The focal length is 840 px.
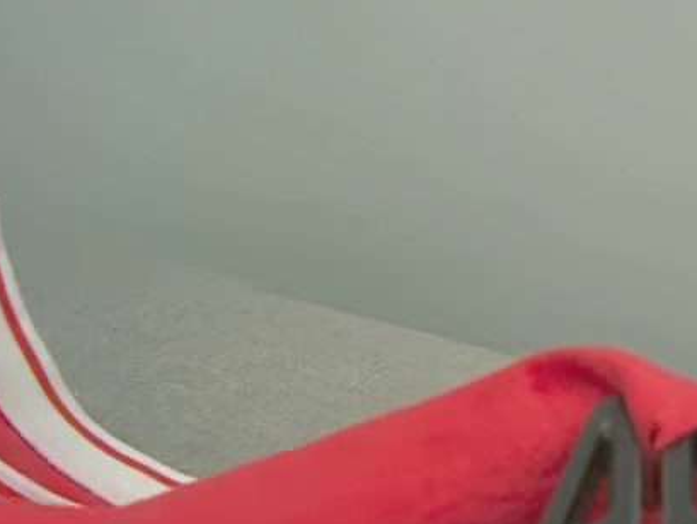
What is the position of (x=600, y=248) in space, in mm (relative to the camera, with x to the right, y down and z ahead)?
(205, -14, 687)

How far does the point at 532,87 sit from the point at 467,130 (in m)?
0.072

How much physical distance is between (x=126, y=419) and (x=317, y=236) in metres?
0.445

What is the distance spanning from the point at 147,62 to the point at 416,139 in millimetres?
269

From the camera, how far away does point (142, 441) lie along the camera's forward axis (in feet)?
1.343

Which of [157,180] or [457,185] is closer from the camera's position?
[457,185]

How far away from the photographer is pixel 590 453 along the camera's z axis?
0.279 ft

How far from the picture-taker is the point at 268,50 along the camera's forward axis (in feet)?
2.556

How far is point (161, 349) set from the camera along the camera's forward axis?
477mm

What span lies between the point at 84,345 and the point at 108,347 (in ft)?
0.036

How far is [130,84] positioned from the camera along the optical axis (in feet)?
2.910

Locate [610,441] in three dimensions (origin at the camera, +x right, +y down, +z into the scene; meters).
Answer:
(0.027, 0.019, 0.087)

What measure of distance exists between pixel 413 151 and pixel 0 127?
18.92 inches

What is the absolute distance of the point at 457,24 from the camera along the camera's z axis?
0.667m

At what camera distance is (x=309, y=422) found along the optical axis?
410 millimetres

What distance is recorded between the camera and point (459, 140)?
71.3cm

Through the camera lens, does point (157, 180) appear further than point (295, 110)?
Yes

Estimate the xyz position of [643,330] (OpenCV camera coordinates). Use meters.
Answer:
(0.249, 0.057, 0.699)

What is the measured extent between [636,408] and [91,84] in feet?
2.891

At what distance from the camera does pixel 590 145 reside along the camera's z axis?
2.130 ft
